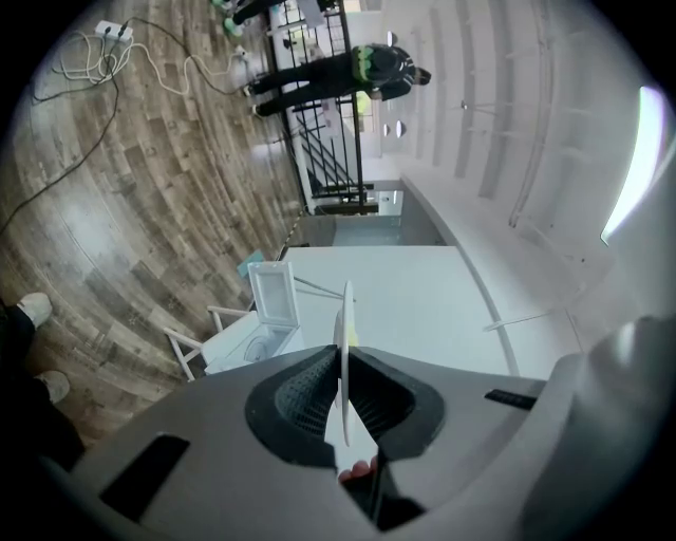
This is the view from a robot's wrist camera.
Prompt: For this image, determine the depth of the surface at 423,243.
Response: 3614 millimetres

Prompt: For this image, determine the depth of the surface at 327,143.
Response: 2527 millimetres

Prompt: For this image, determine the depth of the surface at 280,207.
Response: 1906 millimetres

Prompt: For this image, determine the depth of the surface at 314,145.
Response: 2541 millimetres

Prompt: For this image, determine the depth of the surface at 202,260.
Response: 872 millimetres

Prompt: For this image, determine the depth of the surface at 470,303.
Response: 1108 millimetres

